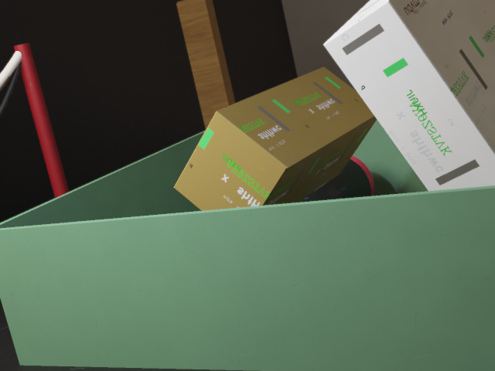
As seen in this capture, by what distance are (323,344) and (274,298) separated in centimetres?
4.5

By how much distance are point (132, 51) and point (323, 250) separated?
4034 millimetres

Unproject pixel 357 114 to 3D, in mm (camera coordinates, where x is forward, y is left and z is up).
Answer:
(751, -93, 60)

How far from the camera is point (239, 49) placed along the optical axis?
492.6 centimetres

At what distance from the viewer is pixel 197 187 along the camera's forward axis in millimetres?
662

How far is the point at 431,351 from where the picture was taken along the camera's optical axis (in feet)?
1.848

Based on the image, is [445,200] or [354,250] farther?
[354,250]

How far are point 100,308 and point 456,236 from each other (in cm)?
29.4

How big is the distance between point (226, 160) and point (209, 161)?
0.015 m

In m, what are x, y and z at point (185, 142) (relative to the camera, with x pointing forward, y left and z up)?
(0.984, 0.069, 0.048)

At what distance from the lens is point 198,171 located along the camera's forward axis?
2.157 feet

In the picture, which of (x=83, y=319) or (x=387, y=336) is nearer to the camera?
(x=387, y=336)

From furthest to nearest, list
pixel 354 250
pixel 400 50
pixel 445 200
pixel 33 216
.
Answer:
pixel 33 216, pixel 400 50, pixel 354 250, pixel 445 200

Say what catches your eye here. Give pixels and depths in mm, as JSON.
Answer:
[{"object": "box", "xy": [277, 144], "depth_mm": 640}]

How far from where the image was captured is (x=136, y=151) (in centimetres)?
452.5

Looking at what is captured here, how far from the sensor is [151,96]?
4.572m

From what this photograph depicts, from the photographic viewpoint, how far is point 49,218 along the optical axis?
31.14 inches

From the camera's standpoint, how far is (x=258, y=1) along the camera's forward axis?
5.005m
